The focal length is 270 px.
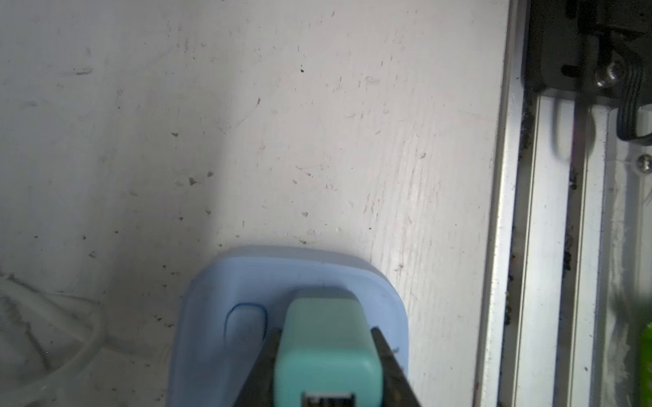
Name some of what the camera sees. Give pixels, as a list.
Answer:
- light blue socket block (215, 327)
- teal plug (327, 351)

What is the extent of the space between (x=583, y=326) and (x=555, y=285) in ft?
0.080

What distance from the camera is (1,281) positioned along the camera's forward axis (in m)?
0.140

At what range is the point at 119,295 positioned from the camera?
0.467 ft

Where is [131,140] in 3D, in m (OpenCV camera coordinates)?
(-0.103, -0.032, 0.142)

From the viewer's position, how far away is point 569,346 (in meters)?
0.154

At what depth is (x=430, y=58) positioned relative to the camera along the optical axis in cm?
14.9

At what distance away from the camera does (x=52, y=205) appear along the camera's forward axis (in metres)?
0.141

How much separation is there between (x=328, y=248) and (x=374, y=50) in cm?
10.5

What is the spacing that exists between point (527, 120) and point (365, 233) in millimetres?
110

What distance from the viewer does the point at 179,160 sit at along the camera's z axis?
0.143 m

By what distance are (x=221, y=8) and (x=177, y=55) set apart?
0.034 meters

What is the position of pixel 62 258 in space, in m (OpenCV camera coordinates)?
(-0.135, 0.026, 0.141)

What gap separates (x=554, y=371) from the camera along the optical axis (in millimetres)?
153

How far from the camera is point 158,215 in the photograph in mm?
143
